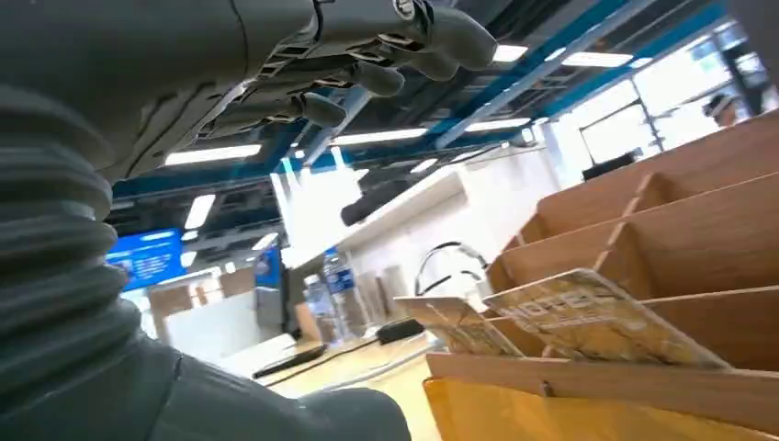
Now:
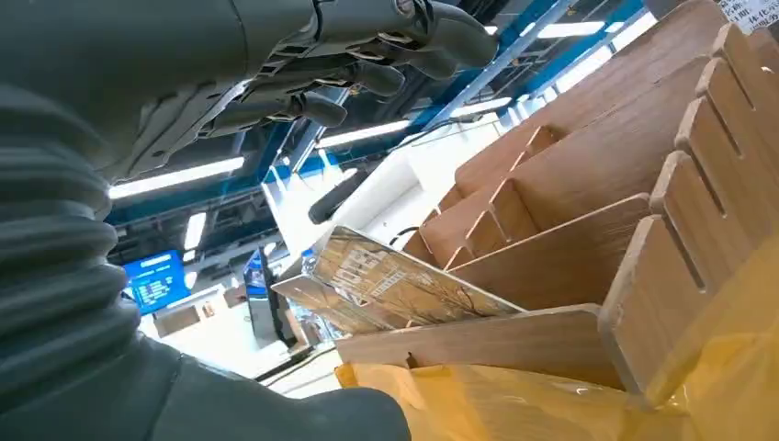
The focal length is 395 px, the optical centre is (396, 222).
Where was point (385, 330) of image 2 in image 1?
[511, 355]
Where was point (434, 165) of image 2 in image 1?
[484, 185]
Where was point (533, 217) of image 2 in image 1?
[648, 263]
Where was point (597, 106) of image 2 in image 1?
[719, 164]
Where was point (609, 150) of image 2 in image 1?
[752, 213]
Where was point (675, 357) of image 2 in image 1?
out of view
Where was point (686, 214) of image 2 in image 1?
out of view
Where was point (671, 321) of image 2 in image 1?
out of view
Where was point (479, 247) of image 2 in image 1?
hidden
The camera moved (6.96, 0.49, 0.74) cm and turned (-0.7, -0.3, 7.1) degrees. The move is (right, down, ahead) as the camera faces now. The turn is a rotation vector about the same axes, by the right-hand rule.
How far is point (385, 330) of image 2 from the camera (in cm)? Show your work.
Match in image 1: (511, 355)
Lens distortion: small
Without the rotation = (511, 355) rotated by (0.7, 0.3, -7.1) degrees = (528, 335)
Parallax in x = 528 - 385 = 143 px
Pixels from centre = 528 - 396 = 132 px
Depth = (focal length * move right - pixels from centre * move ahead) / parallax = (395 * 6.96 - 132 * 0.74) / 143 = (2749.2 - 97.68) / 143 = 2651.52 / 143 = 18.5 cm
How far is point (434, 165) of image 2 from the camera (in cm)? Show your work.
Match in image 1: (484, 185)
Lens distortion: small
Without the rotation = (484, 185) rotated by (0.7, 0.3, -7.1) degrees = (481, 169)
Parallax in x = 481 - 434 = 47 px
Pixels from centre = 481 - 396 = 85 px
Depth = (focal length * move right - pixels from centre * move ahead) / parallax = (395 * 6.96 - 85 * 0.74) / 47 = (2749.2 - 62.9) / 47 = 2686.3 / 47 = 57.2 cm
